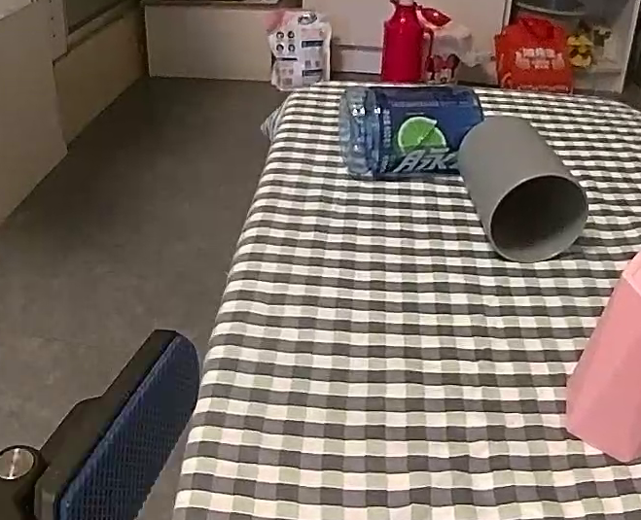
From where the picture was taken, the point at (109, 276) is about 1.177 m away.
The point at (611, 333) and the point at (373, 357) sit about 0.133 m from each other.
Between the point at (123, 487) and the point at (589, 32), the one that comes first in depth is the point at (123, 487).
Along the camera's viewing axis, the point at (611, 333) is 0.246 m out.
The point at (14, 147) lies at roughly 1.313 m from the camera.
